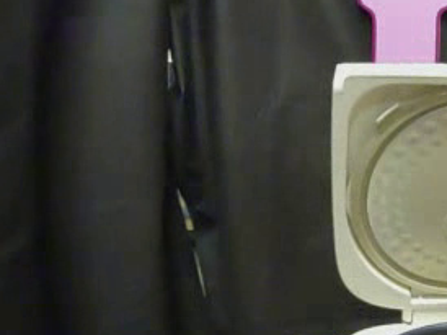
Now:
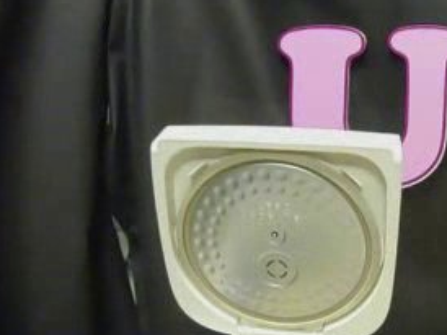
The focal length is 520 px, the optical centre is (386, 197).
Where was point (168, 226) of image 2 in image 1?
[344, 182]
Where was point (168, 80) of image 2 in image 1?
[247, 34]
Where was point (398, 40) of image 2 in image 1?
out of view
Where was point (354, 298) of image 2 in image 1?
out of view
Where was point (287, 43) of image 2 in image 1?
out of view
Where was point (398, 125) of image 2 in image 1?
out of view
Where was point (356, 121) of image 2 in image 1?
out of view
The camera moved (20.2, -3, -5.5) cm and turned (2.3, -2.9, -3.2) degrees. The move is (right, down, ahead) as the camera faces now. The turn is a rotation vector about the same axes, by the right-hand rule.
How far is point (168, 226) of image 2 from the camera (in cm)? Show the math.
In image 1: (344, 182)
Lens distortion: too large to triangulate
Depth by eye ~ 48.0 cm
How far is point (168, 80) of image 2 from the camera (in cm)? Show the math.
In image 1: (247, 34)
Lens distortion: too large to triangulate
Depth by eye ~ 78.2 cm
